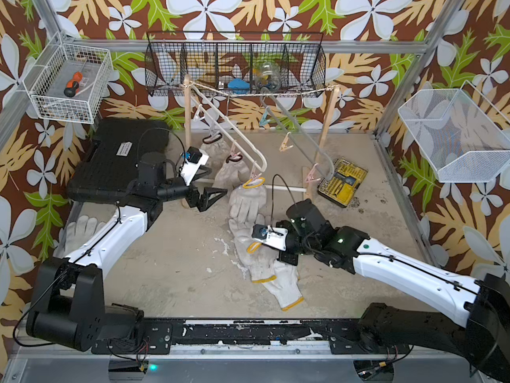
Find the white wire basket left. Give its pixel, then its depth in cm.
(69, 81), 81.7 cm
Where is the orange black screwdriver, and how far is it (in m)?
(73, 86), 0.812 m
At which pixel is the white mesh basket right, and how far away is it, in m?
(448, 126), 0.887 m
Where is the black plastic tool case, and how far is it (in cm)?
(114, 156), 105.5 cm
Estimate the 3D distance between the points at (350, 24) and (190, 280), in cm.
92.7
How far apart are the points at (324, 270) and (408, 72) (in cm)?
75.9
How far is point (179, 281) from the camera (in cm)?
85.8
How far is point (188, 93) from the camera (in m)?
0.74
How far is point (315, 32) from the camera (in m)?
0.93
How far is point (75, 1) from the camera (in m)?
0.86
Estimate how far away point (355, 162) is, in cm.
110.1
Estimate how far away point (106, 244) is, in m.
0.50
